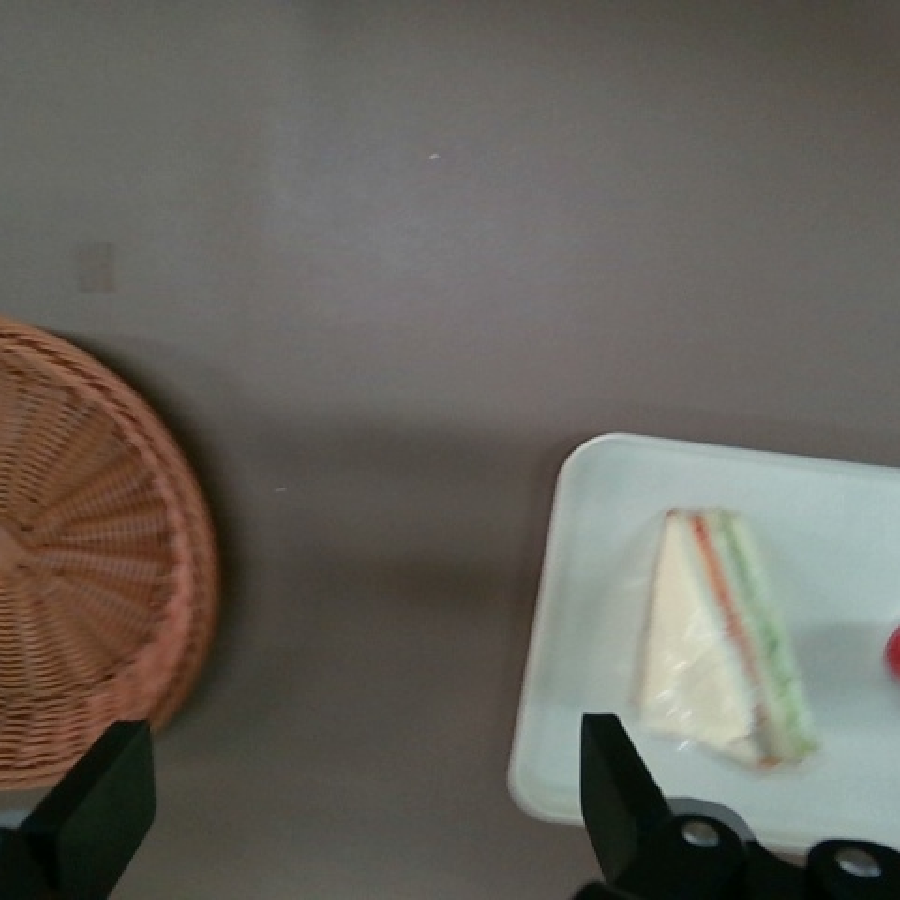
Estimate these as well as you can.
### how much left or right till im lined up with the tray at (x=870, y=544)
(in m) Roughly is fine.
Best guess: 0.30 meters right.

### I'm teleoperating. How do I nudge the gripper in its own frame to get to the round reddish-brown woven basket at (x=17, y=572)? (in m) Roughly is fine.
It's 0.24 meters left, 0.07 meters down and 0.30 meters forward in the gripper's frame.

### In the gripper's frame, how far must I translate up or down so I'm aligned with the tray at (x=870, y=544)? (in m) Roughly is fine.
For the arm to point straight at the tray at (x=870, y=544), its up/down shift in the gripper's own frame is 0.05 meters down.

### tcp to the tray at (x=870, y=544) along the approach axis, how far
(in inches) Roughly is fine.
11 inches forward.

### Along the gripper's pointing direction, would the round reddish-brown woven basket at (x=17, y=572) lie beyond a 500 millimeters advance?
no

